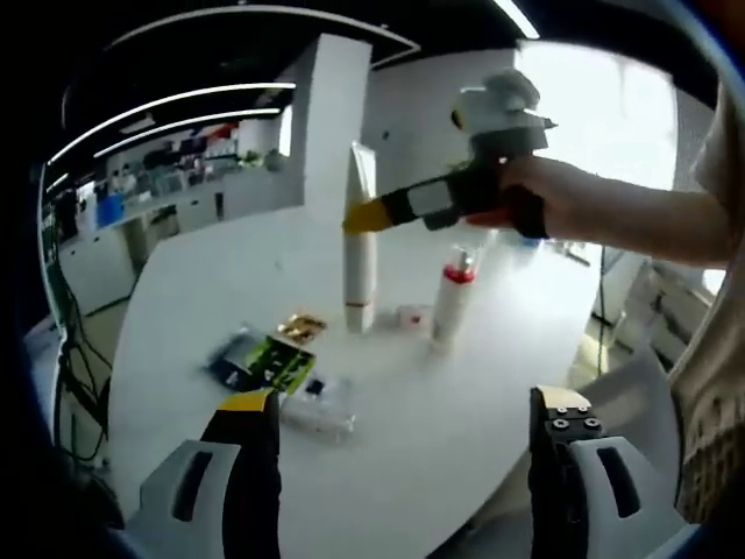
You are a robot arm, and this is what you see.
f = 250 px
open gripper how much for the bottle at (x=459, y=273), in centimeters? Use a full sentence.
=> The real width of the bottle at (x=459, y=273) is roughly 4.2 cm.
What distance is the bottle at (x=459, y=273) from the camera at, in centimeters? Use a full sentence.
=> From the lens, the bottle at (x=459, y=273) is about 31.0 cm away.
